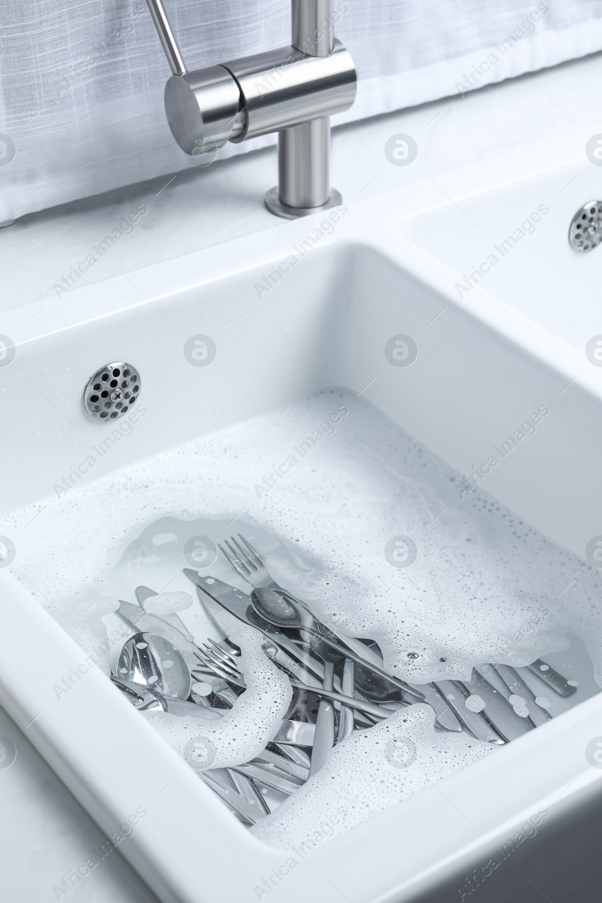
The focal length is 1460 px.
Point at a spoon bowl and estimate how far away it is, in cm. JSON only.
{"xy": [154, 666], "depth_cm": 112.4}
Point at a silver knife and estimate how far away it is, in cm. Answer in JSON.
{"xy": [240, 611], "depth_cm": 119.0}
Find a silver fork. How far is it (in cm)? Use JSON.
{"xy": [248, 563], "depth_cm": 122.7}
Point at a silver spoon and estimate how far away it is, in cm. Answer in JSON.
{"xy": [294, 617], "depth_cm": 118.7}
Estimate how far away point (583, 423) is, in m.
1.17
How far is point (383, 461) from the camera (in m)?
1.33
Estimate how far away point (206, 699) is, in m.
1.10
